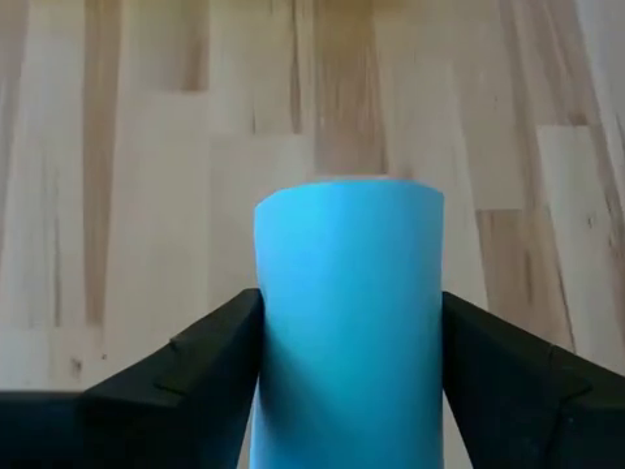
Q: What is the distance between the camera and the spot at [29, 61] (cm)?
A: 20.3 centimeters.
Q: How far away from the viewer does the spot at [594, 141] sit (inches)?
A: 9.4 inches.
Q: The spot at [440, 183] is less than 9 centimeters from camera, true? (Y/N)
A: N.
